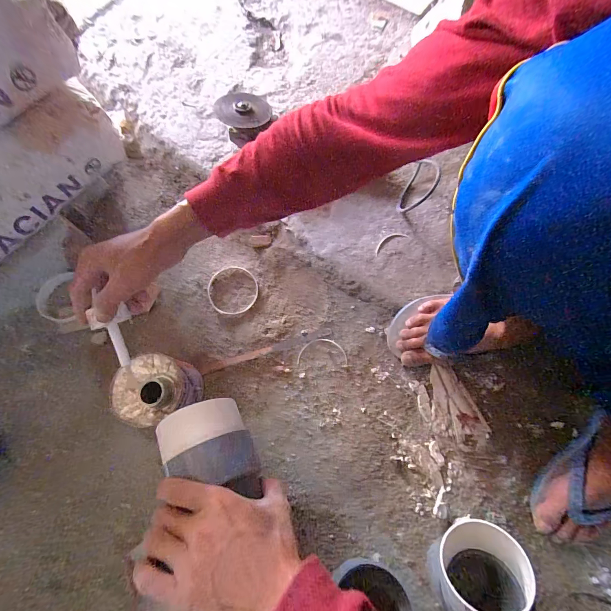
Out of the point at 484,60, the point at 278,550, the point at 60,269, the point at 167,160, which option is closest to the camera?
the point at 484,60

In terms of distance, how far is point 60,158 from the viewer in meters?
0.482

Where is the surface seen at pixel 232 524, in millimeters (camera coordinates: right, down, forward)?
(-57, 170, 243)

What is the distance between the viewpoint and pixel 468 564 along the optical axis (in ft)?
1.333

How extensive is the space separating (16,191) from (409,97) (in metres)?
0.550

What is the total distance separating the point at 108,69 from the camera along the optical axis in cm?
70.6

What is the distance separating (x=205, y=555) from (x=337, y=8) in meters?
1.043

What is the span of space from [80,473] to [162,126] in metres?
0.649

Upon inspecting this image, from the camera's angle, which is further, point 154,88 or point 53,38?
point 154,88

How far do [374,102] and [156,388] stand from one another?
1.352ft

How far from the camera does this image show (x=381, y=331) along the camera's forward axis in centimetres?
54.6

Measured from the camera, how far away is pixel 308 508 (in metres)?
0.478

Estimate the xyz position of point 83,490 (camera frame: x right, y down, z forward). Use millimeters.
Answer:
(-345, 287, 485)

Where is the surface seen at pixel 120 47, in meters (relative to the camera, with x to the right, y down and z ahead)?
(-0.431, -0.600, 0.727)

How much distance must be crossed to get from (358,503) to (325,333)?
0.269 meters

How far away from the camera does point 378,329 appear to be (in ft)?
1.794

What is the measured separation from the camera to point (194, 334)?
0.548m

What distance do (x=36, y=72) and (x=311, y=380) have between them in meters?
0.585

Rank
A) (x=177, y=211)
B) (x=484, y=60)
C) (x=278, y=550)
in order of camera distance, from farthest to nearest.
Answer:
(x=177, y=211) → (x=278, y=550) → (x=484, y=60)

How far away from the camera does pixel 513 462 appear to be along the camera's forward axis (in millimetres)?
498

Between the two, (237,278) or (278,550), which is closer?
(278,550)

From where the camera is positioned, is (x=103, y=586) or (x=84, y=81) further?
(x=84, y=81)

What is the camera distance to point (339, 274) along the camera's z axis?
55.0cm
